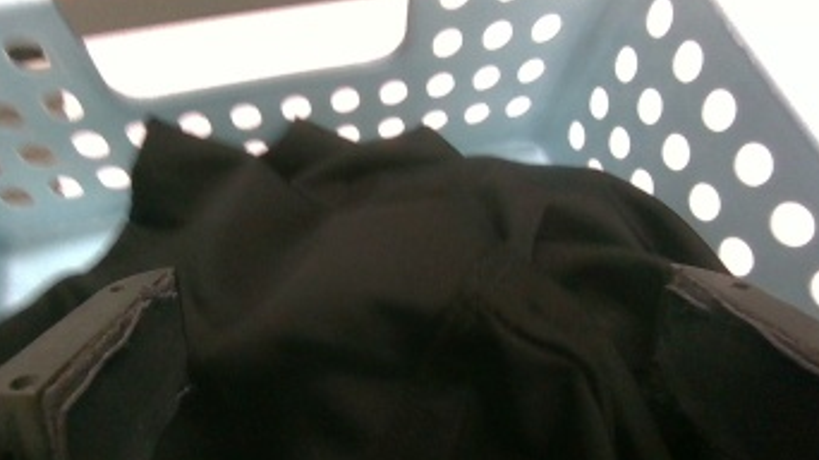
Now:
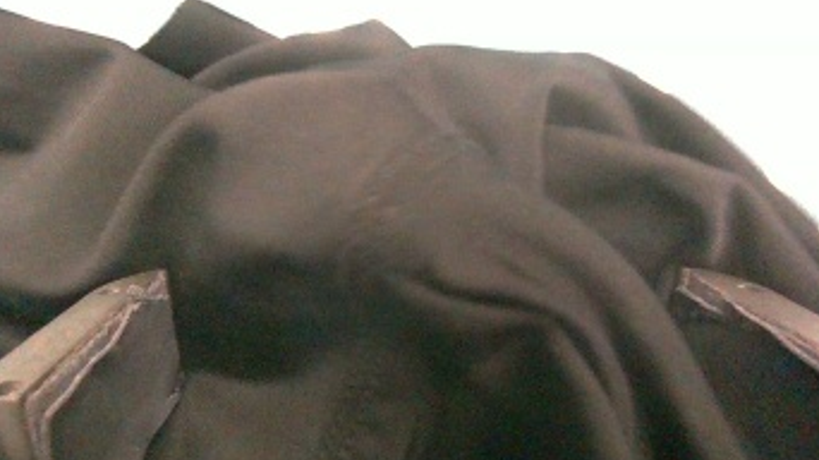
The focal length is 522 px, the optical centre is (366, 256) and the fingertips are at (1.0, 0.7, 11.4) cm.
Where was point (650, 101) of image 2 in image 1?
[641, 203]
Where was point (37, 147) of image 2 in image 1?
[185, 226]
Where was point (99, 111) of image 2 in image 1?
[229, 201]
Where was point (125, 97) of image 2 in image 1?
[248, 191]
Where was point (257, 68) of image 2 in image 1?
[342, 169]
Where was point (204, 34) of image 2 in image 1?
[306, 144]
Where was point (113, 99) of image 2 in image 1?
[240, 193]
